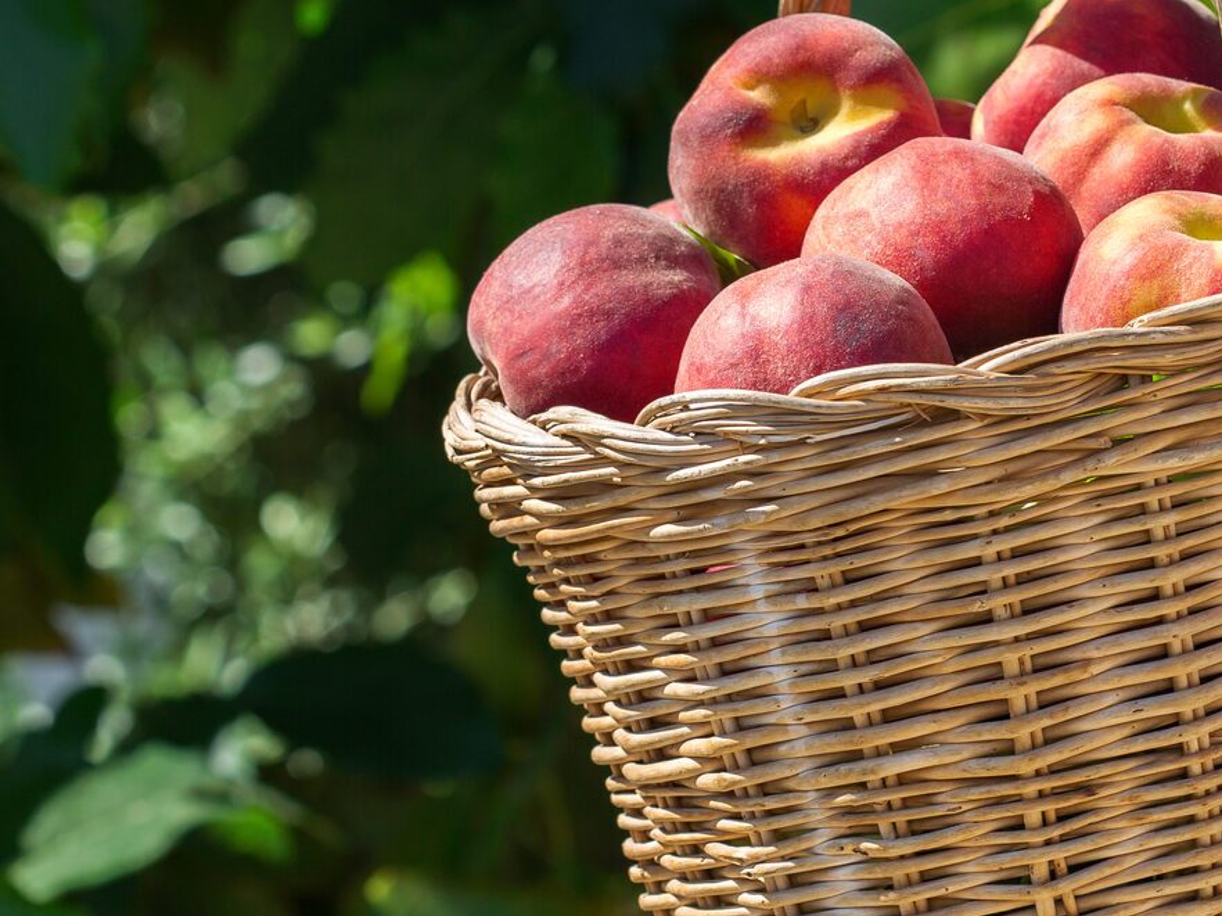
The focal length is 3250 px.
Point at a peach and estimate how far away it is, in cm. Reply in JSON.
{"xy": [959, 236], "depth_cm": 90.8}
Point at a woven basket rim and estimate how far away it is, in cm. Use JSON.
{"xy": [1012, 360], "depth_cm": 82.3}
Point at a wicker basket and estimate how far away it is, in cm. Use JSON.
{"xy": [1075, 636], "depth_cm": 85.5}
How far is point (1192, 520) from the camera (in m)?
0.852
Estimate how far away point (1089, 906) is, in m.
0.876
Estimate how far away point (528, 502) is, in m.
0.876
